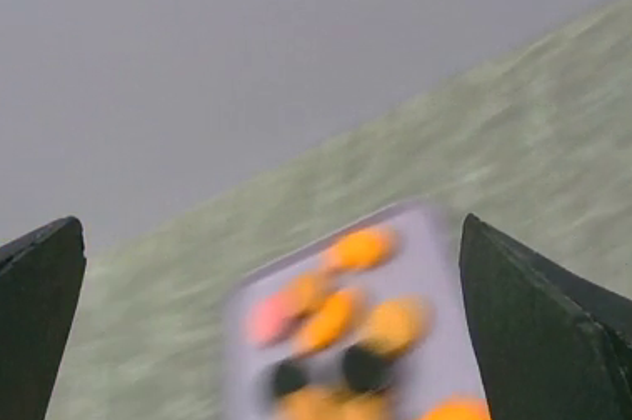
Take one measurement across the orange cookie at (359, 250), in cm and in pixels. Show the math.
Actual span ≈ 6.5 cm
Edge pixels: (324, 259), (396, 241)
Span in pixels = √((396 − 324)² + (259 − 241)²) = 74 px
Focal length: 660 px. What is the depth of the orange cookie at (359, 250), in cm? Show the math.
Distance = focal length × actual span ÷ span in pixels = 660 × 6.5 ÷ 74 = 58.0 cm
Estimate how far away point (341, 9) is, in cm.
63.6
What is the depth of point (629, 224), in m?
0.449
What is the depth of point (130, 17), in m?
0.627
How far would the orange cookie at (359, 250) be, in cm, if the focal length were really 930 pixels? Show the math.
Distance = focal length × actual span ÷ span in pixels = 930 × 6.5 ÷ 74 = 81.7 cm
